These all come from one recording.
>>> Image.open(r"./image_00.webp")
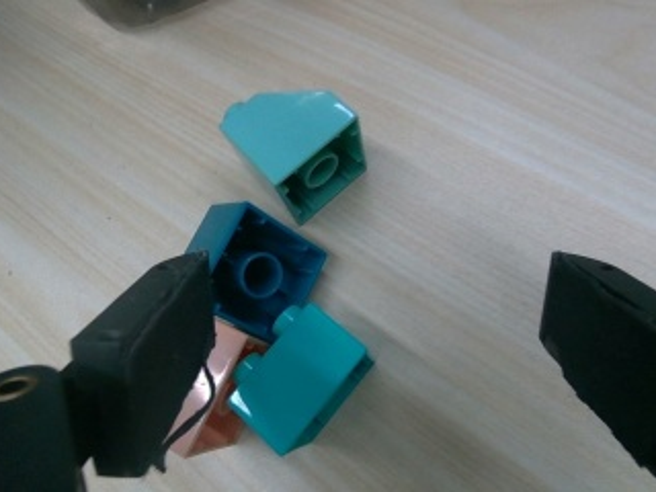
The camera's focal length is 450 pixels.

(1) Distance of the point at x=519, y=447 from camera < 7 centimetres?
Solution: no
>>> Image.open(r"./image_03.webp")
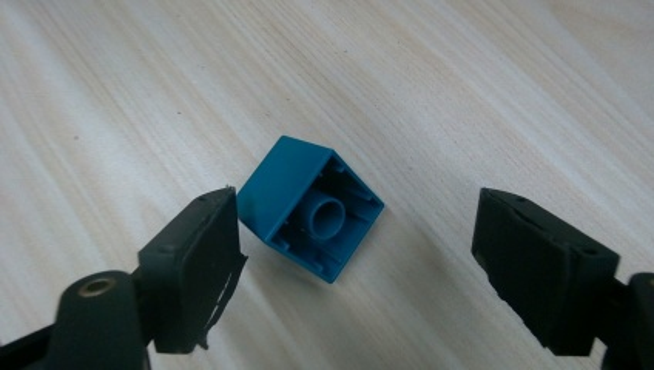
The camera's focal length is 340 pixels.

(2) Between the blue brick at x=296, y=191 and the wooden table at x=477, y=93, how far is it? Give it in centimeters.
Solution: 9 centimetres
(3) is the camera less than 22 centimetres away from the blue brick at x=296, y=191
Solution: yes
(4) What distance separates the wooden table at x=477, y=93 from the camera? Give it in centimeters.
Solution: 13 centimetres
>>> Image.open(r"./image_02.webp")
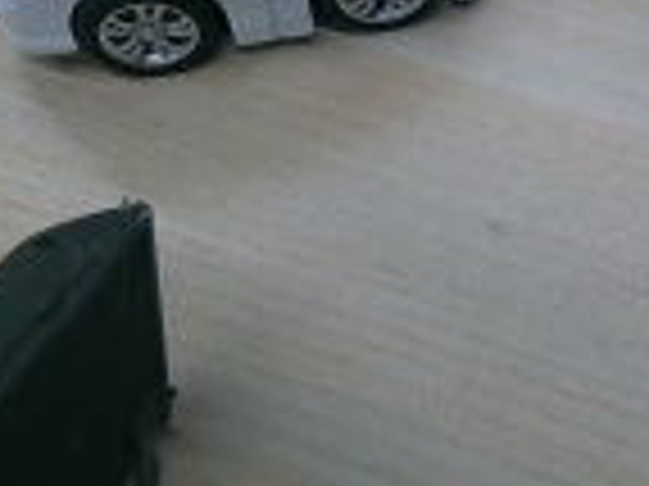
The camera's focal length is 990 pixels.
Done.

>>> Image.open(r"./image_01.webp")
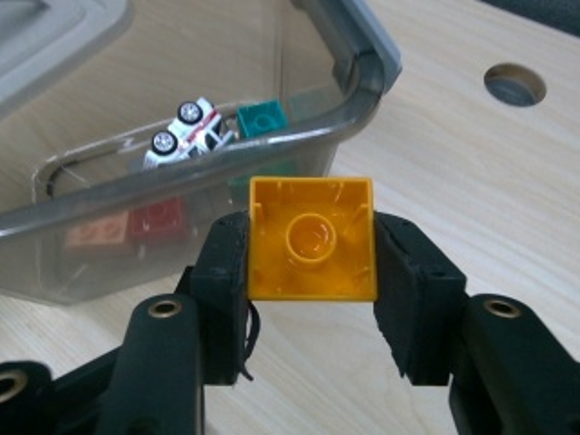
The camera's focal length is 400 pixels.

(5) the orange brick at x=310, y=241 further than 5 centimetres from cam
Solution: yes
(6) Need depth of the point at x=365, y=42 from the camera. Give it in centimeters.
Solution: 17 centimetres
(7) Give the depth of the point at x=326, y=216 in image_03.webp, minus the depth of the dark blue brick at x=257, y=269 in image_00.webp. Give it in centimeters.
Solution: -3 centimetres
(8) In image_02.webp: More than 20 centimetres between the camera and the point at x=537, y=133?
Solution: no
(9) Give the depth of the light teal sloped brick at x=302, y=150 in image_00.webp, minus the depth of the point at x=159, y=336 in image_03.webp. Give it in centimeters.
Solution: 6 centimetres
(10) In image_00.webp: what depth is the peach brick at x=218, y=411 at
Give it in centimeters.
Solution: 11 centimetres
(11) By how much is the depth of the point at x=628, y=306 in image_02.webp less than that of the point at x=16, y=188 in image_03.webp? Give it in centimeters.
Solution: 2 centimetres
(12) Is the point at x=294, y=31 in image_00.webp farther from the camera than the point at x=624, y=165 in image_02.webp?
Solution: yes
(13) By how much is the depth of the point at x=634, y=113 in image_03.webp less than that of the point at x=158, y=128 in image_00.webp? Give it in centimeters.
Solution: 5 centimetres
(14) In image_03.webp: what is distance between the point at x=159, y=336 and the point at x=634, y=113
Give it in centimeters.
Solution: 17 centimetres
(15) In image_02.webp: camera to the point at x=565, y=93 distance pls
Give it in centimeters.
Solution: 12 centimetres
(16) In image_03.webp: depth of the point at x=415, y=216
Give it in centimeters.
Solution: 12 centimetres
